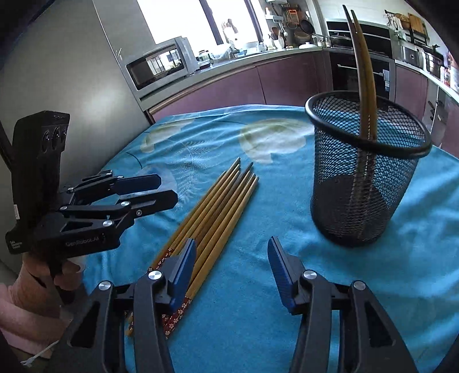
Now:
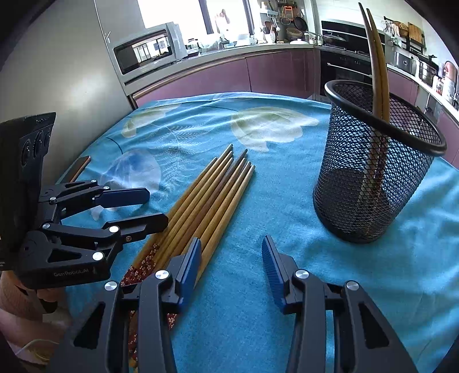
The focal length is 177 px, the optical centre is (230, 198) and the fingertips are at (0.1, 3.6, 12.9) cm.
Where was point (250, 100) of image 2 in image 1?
[257, 113]
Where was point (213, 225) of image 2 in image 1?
[219, 232]
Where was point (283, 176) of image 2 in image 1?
[284, 185]
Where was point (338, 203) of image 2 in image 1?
[329, 210]
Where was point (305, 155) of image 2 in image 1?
[306, 165]
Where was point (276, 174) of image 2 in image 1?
[278, 184]
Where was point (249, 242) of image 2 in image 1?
[250, 246]
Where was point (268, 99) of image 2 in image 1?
[274, 110]
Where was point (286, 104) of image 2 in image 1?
[292, 114]
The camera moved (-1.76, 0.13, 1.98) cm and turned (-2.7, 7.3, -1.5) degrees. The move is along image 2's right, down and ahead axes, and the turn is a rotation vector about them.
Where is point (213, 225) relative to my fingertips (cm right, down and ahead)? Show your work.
In image 1: (219, 232)
Lens distortion: small
With the camera's turn undone = (219, 232) rotated by (2.7, -7.3, 1.5) degrees = (195, 223)
Disparity in x = 195 - 213 = -18 px
Pixels from centre = 195 - 230 = -35 px
Depth = (focal length * move right - pixels from centre * move ahead) / disparity = (177 * (-1.76) - (-35) * 1.98) / (-18) = (-311.52 - (-69.3)) / (-18) = -242.22 / (-18) = 13.5 cm
Right of the camera = (x - centre x) * depth / focal length = (213 - 230) * 13.5 / 177 = -1.3 cm
Down from the camera = (y - centre y) * depth / focal length = (225 - 198) * 13.5 / 177 = 2.1 cm
Offset = (right, down, depth) - fingertips = (-1.3, 2.1, 13.5) - (0.1, 3.6, 12.9) = (-1.4, -1.5, 0.6) cm
Would the fingertips close on that exact spot? maybe
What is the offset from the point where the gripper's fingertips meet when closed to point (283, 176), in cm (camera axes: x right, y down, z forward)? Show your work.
In image 1: (284, 185)
Lens distortion: small
With the camera's turn undone = (284, 185) rotated by (2.7, -7.3, 1.5) degrees = (261, 178)
Disparity in x = 261 - 283 = -22 px
Pixels from centre = 261 - 230 = 31 px
Depth = (focal length * move right - pixels from centre * move ahead) / disparity = (177 * (-1.76) - 31 * 1.98) / (-22) = (-311.52 - 61.38) / (-22) = -372.9 / (-22) = 16.9 cm
Right of the camera: about 5.3 cm
Down from the camera: about -2.3 cm
Offset = (right, down, depth) - fingertips = (5.3, -2.3, 16.9) - (0.1, 3.6, 12.9) = (5.2, -5.9, 4.0) cm
Would the fingertips close on that exact spot? no
